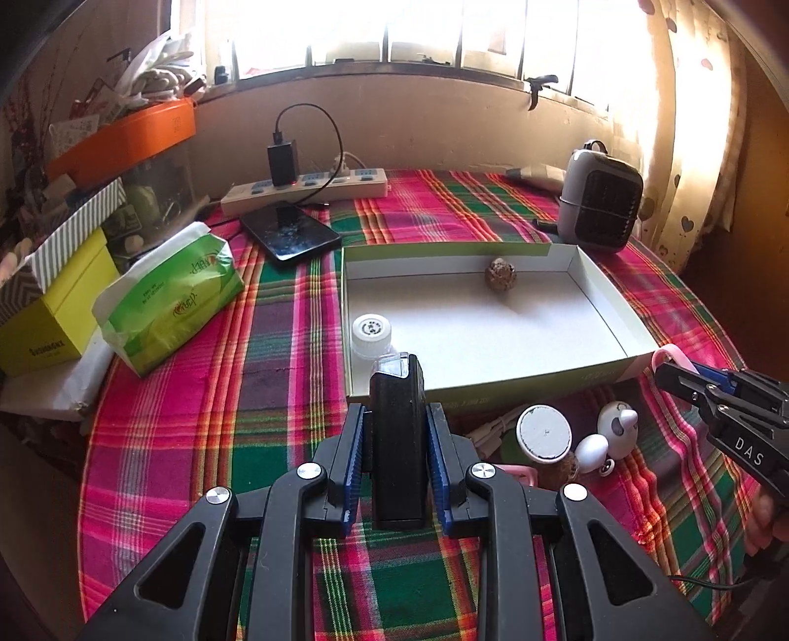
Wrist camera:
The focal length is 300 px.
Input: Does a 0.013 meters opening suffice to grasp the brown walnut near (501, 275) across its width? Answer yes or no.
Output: no
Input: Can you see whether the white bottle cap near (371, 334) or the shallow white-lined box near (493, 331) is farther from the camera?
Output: the shallow white-lined box
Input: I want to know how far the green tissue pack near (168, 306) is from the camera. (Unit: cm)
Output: 19.8 centimeters
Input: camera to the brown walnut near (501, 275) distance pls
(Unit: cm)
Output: 24.7 centimeters
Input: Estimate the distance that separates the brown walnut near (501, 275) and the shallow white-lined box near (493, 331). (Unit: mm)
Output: 53 millimeters
